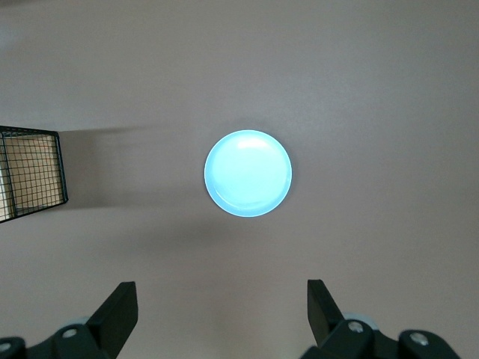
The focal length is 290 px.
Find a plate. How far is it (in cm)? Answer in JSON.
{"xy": [248, 173], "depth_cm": 63.0}
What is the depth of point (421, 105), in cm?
60.0
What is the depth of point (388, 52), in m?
0.59
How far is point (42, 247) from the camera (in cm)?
66.5
